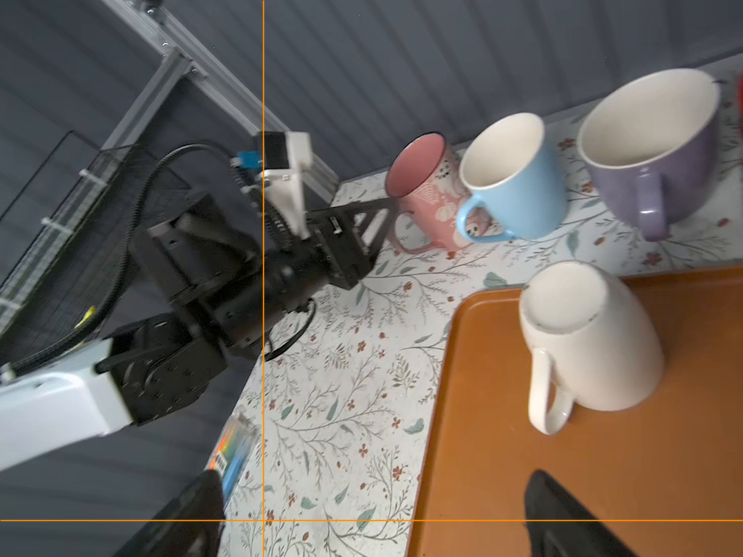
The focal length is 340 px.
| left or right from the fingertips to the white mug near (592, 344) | right |
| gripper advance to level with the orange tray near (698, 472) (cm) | 8.4 |
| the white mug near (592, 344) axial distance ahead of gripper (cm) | 11.1 |
